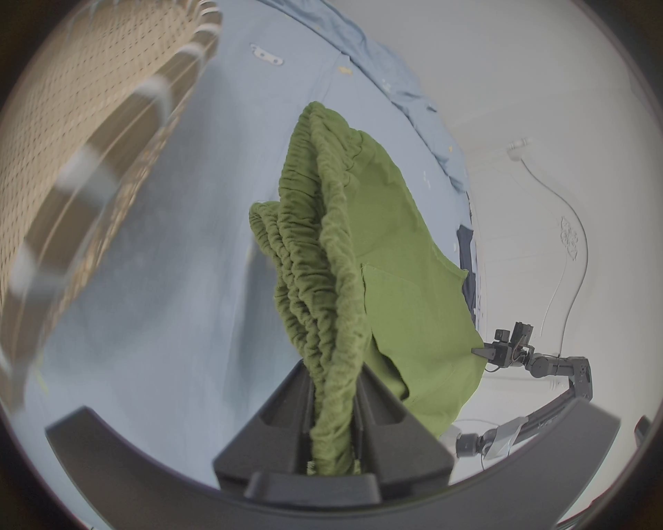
Quick one: depth of point (210,412)? Answer in centimetres. 7.6 cm
Quick one: depth of point (262,304)? Answer in centimetres. 11.0 cm
Quick one: depth of point (255,149)? Answer in centimetres. 11.6 cm
Quick one: depth of point (352,112)? Answer in centimetres. 22.1 cm
Quick one: depth of point (287,120)? Answer in centimetres. 14.0 cm
Quick one: depth of point (444,235)? Answer in centimetres. 42.0 cm
